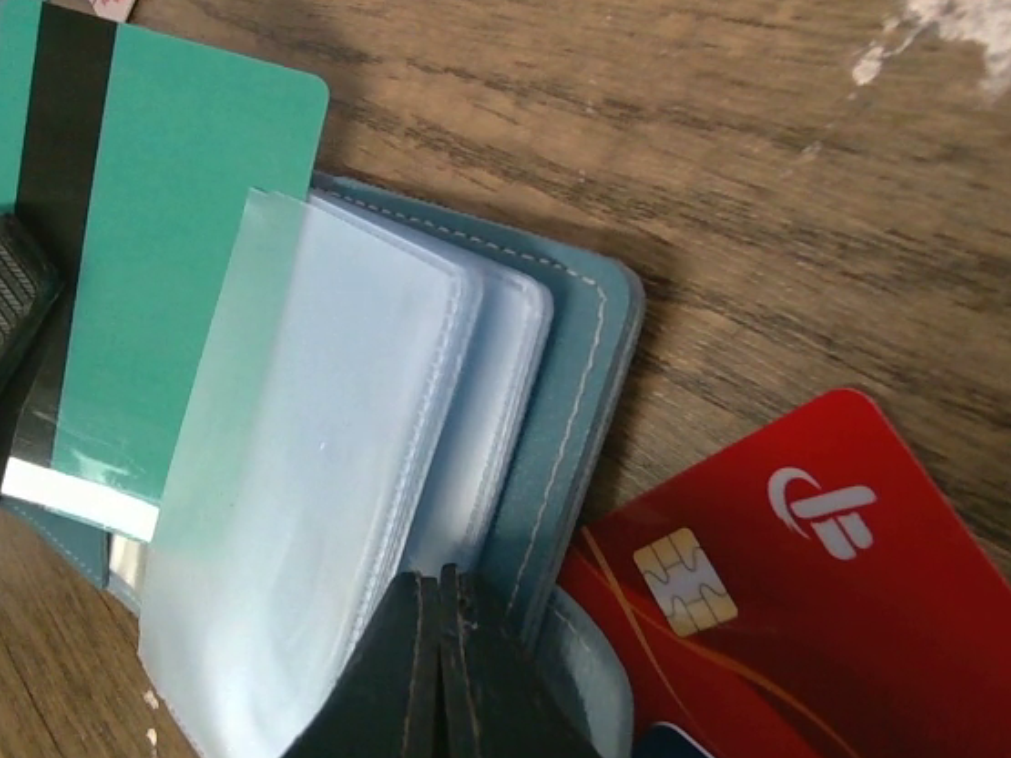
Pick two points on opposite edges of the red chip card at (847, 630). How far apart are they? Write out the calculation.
Real span ≈ 3.7 cm
Opposite edges: (678, 724), (982, 556)
Span in pixels = √((982 - 678)² + (724 - 556)²) = 347 px
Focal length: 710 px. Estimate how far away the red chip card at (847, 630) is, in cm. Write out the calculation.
Depth = focal length · real span / span in pixels = 710 · 3.7 / 347 = 7.6 cm
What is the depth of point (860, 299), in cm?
7.2
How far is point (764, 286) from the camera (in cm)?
7.7
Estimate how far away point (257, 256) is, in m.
0.11
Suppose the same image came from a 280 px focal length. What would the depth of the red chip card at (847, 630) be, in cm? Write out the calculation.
Depth = focal length · real span / span in pixels = 280 · 3.7 / 347 = 3.0 cm
